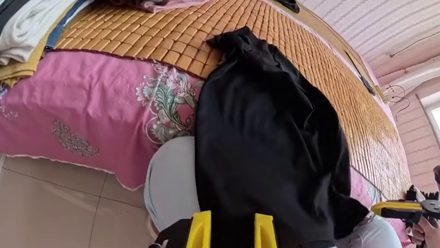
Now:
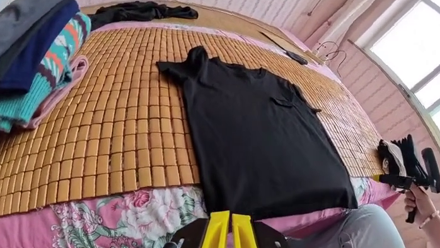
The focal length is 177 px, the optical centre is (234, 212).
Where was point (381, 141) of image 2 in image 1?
[412, 187]
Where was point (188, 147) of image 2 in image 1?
hidden
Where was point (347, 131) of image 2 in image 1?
[388, 161]
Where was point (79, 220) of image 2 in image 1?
[175, 84]
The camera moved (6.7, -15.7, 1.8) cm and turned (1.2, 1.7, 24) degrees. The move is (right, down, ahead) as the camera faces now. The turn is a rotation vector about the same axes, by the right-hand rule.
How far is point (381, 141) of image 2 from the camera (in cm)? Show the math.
In image 1: (412, 187)
Lens distortion: too large to triangulate
Depth ~ 72.5 cm
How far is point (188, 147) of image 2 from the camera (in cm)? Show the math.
In image 1: hidden, so can't triangulate
Depth ~ 33.3 cm
